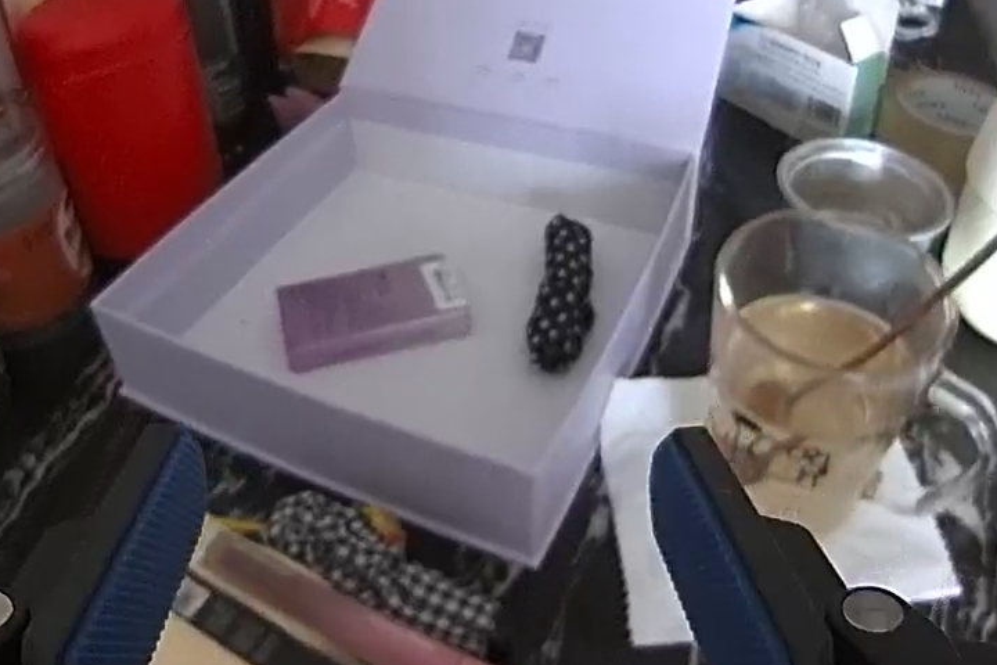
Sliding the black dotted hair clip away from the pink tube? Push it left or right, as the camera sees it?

right

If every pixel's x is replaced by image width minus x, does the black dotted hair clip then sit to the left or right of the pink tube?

left

